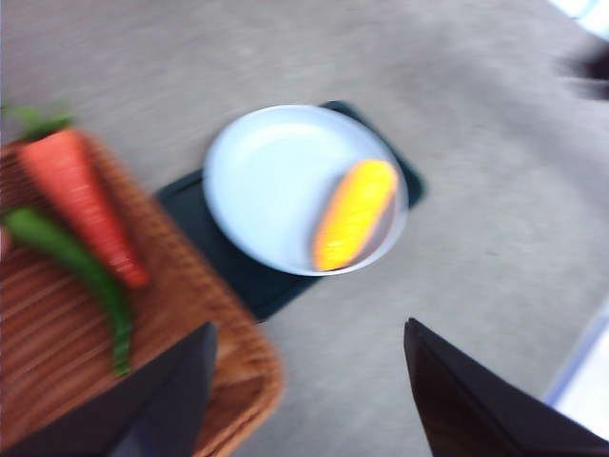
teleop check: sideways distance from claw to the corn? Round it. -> right: 4 centimeters
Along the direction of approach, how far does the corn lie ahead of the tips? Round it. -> 29 centimeters
